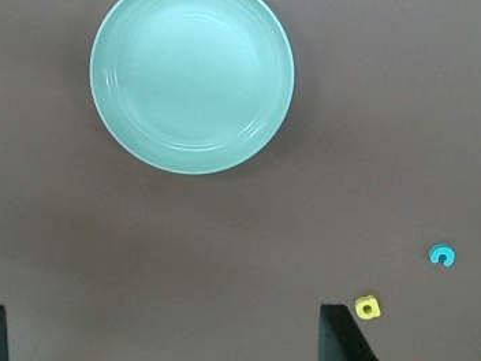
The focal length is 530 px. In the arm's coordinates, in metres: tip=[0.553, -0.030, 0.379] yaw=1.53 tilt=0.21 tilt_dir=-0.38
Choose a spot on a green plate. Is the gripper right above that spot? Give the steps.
Green plate: pixel (193, 74)
Where the gripper would land: (215, 69)
Error right in the image: about -0.022 m
Error up in the image: about -0.004 m
Image right, in the arm's axes = (cos(yaw), sin(yaw)) = (cos(1.53), sin(1.53)) = (0.041, 0.999)
Image up, in the arm's axes = (-sin(yaw), cos(yaw)) = (-0.999, 0.041)
Move = error right * image right + error up * image up = -0.022 * (0.041, 0.999) + (-0.004) * (-0.999, 0.041) = (0.003, -0.022) m
New position = tip + move = (0.553, -0.030) + (0.003, -0.022) = (0.556, -0.052) m
Distance to move = sqrt(0.003^2 + (-0.022)^2) = 0.022 m
Lined up (within 0.02 m)? 0.022 >= 0.02, so no
